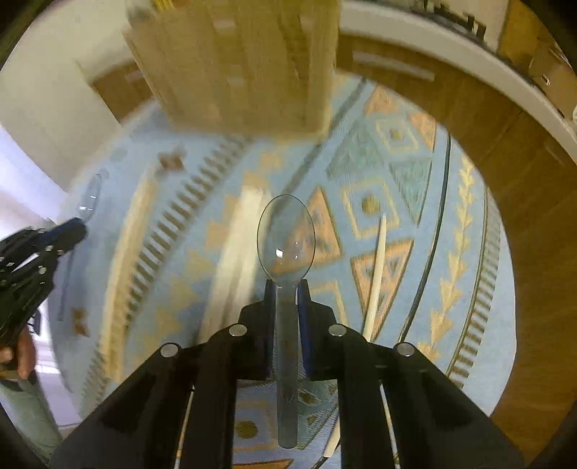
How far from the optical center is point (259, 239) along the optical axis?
0.165m

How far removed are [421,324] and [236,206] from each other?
0.579 feet

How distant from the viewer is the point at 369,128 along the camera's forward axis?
20.7 cm

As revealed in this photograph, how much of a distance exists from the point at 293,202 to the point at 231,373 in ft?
0.454

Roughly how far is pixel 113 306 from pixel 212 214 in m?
0.130

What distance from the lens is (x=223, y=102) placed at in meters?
0.171

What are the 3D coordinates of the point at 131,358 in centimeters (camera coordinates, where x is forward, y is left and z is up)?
(13.3, 13.4, -10.6)

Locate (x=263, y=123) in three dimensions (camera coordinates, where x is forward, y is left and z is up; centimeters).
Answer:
(19.0, 2.2, 10.5)

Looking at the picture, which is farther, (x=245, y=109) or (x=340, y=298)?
(x=245, y=109)

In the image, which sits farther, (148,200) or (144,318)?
(148,200)

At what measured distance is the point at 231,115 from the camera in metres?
0.186

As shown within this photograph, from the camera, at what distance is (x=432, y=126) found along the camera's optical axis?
212mm

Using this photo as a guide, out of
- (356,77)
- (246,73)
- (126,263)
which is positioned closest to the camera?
(246,73)

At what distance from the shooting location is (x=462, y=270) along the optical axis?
14.9cm

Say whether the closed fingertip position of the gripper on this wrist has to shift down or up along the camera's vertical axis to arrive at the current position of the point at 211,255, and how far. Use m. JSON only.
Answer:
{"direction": "up", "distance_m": 0.020}

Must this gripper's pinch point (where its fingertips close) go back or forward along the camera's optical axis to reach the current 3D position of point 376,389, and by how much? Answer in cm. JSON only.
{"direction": "back", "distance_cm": 8.0}

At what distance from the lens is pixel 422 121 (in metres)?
0.215

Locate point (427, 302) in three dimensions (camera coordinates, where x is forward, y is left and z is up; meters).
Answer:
(0.143, -0.110, -0.053)

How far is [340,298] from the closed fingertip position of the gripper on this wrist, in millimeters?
43

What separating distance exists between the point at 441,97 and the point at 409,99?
68mm

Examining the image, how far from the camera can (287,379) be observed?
117 mm

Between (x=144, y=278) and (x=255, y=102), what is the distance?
180 mm

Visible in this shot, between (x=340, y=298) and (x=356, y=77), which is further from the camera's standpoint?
(x=356, y=77)

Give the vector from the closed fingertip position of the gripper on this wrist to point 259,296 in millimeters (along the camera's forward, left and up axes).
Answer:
(23, 21, -7)

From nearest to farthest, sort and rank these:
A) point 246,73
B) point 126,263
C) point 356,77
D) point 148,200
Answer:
point 246,73 → point 126,263 → point 148,200 → point 356,77

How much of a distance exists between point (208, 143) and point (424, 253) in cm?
23.1

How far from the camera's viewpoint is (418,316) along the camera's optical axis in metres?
0.140
